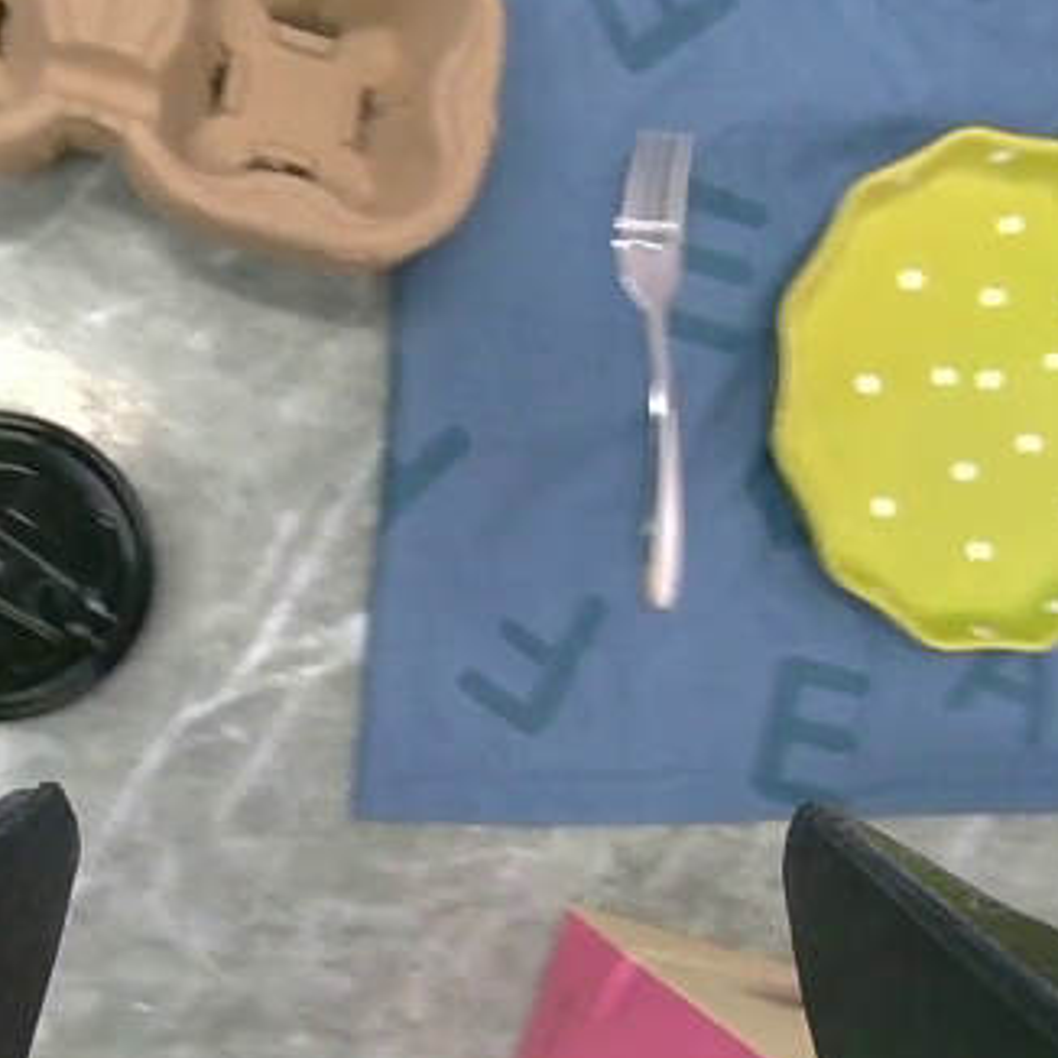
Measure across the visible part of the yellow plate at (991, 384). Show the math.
Physical span ≈ 19.3 cm
Opposite edges: (977, 649), (1009, 134)
Apparent span = √((1009 - 977)² + (649 - 134)²) = 516 px
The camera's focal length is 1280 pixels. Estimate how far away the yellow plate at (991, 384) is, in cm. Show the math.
Depth = focal length · physical span / apparent span = 1280 · 19.3 / 516 = 47.9 cm
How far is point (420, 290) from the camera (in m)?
0.43
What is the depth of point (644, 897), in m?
0.48
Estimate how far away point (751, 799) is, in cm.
48.8
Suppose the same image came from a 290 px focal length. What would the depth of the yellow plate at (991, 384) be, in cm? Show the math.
Depth = focal length · physical span / apparent span = 290 · 19.3 / 516 = 10.8 cm
